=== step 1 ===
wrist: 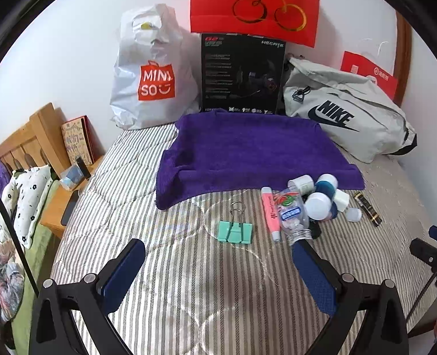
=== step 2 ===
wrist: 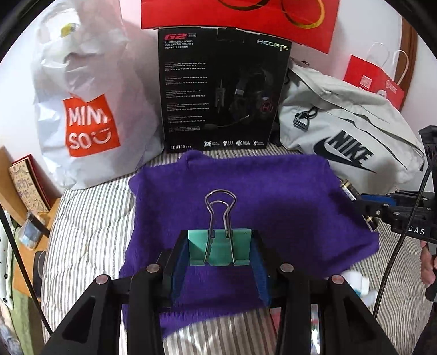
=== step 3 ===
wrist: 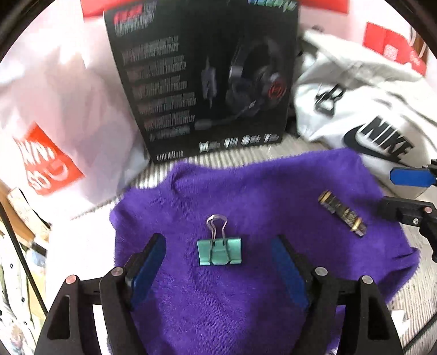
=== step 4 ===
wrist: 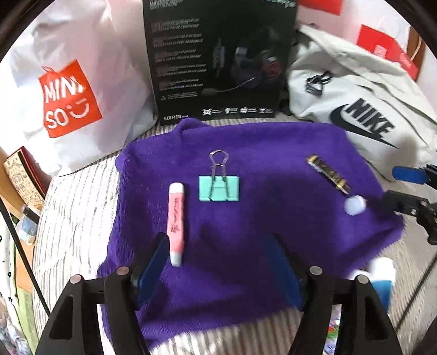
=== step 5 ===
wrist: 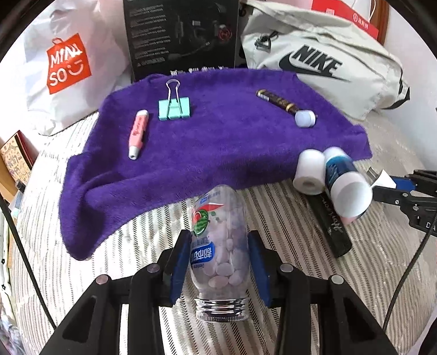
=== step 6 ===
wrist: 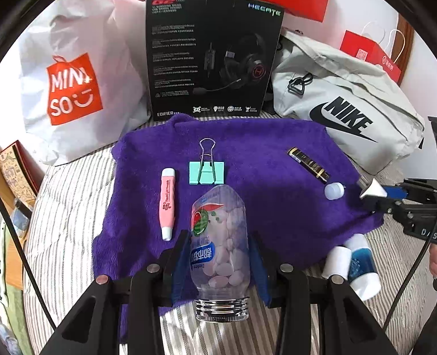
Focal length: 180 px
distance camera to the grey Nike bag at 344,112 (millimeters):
243
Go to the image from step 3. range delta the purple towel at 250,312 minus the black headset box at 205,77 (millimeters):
-48
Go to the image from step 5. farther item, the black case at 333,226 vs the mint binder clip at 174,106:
mint binder clip
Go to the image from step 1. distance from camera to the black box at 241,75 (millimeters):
395
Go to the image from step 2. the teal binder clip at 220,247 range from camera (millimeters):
107
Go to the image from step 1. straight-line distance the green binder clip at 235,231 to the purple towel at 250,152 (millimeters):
179
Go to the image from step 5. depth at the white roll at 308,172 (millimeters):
133
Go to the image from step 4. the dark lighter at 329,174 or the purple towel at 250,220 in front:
purple towel
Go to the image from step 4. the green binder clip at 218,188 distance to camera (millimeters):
187
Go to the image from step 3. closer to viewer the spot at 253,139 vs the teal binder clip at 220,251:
teal binder clip at 220,251
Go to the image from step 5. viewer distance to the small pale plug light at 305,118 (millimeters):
208
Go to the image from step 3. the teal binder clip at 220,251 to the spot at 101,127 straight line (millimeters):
183
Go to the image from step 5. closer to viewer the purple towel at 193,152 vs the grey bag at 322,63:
purple towel
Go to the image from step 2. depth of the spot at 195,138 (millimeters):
321
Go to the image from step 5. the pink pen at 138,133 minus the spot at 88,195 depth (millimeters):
75
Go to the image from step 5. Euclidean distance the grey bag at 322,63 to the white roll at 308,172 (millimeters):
263
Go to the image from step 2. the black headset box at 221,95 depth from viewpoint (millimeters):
269
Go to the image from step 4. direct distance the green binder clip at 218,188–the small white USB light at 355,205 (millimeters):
174
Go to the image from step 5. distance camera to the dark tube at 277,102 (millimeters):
245
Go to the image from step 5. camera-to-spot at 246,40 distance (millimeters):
290
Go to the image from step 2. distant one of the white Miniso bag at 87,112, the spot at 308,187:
spot at 308,187
